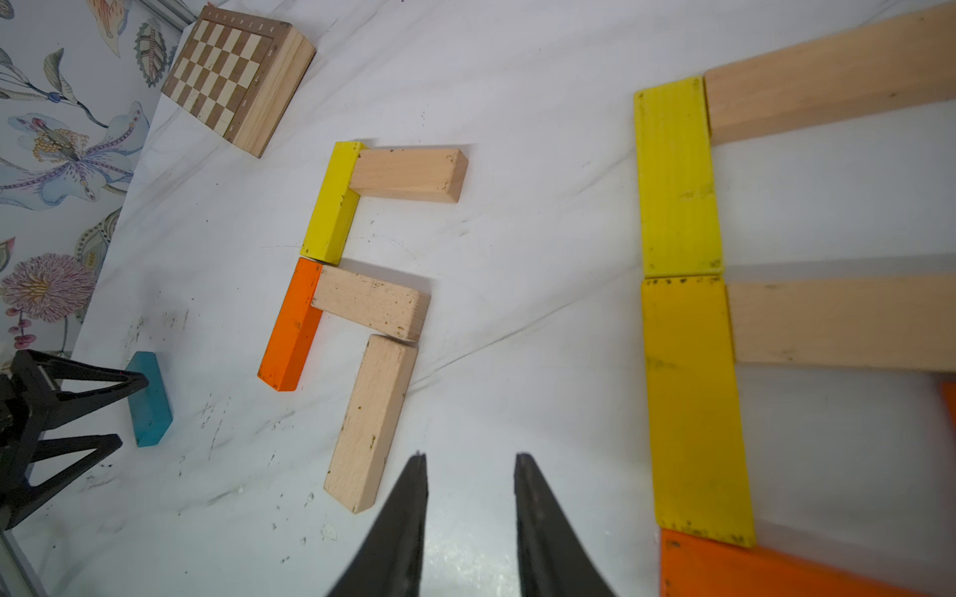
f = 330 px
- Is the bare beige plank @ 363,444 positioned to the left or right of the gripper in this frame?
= left
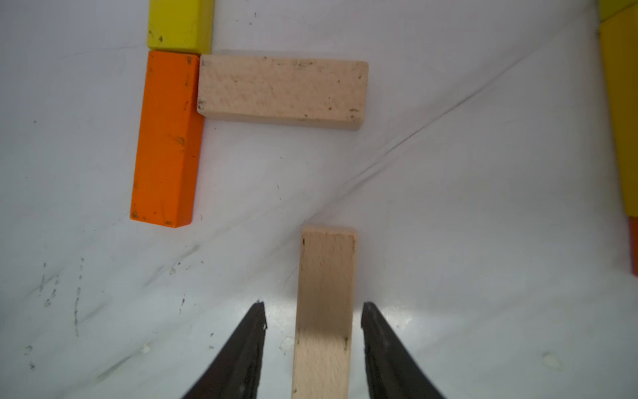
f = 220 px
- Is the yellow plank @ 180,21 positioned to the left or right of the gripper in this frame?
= left
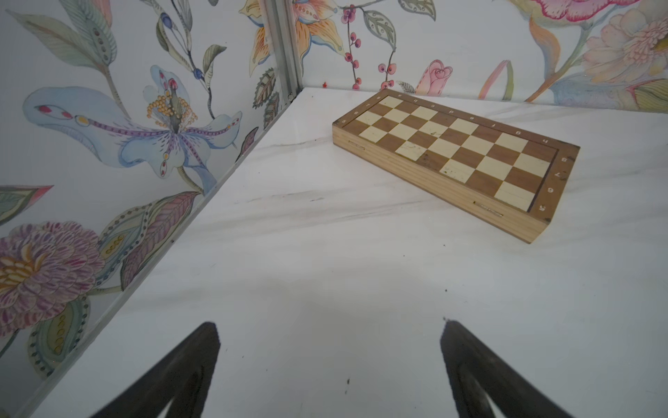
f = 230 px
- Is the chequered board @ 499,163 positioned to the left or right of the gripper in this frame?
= right
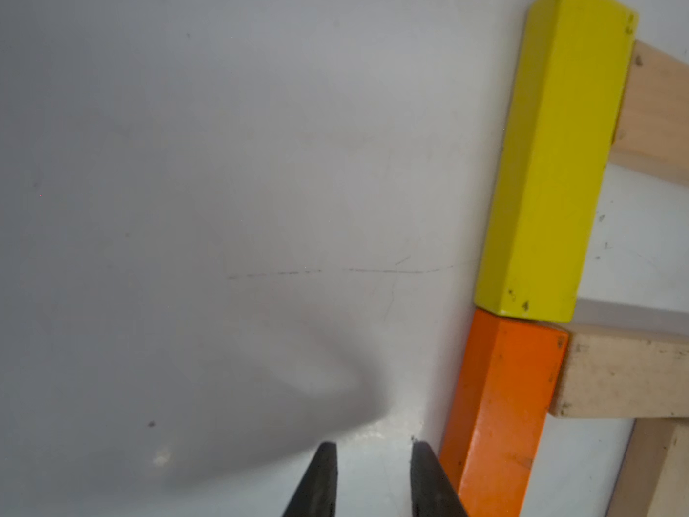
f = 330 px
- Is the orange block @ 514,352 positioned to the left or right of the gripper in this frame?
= right
